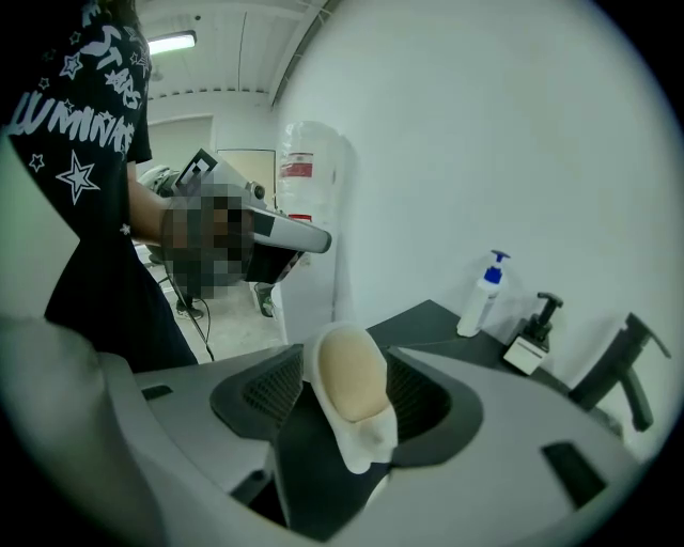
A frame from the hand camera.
Along the camera's viewing axis, the point at x=245, y=155 is 1.83 meters out.
Looking at the point at x=371, y=368 and the point at x=328, y=296, the one further back is the point at x=328, y=296.
Depth-wise, of the point at x=232, y=306 and the point at x=409, y=198, the nearer is the point at x=409, y=198.
Judging by eye, the point at x=379, y=404 is 0.12 meters from the camera.
Relative to the camera, the point at x=352, y=279 sits at a depth of 0.70 meters.
A straight line from the point at x=371, y=368 to the point at x=328, y=296 would be 0.70 meters long.
